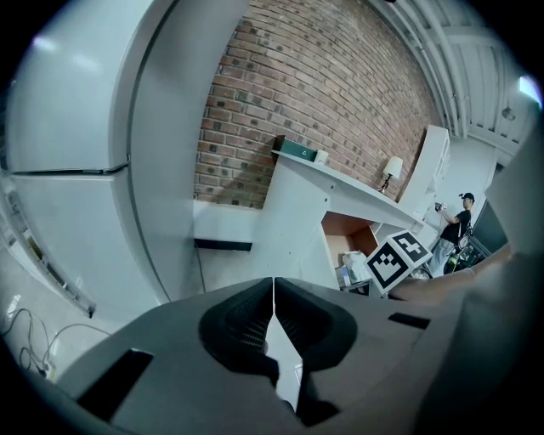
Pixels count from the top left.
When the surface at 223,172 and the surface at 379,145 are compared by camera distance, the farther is the surface at 379,145.
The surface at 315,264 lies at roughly 32.0 cm from the camera.
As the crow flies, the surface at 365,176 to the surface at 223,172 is 120.7 cm.
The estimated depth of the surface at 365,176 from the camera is 102.3 cm.
